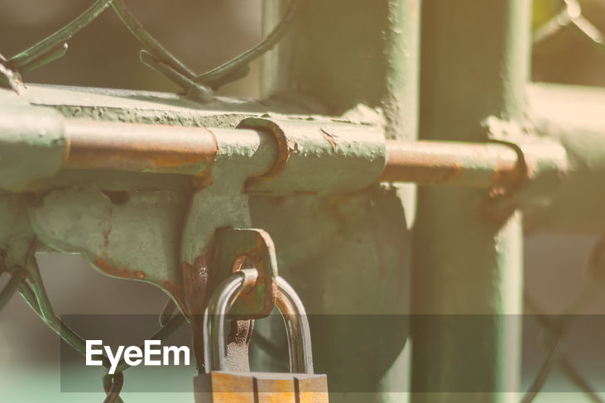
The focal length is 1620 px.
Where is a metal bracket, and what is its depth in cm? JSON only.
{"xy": [216, 218], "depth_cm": 60.5}
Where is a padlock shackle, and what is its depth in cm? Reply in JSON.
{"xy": [287, 317], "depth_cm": 61.1}
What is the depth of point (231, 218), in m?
0.61
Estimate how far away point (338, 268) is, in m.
0.66
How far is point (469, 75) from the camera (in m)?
0.69
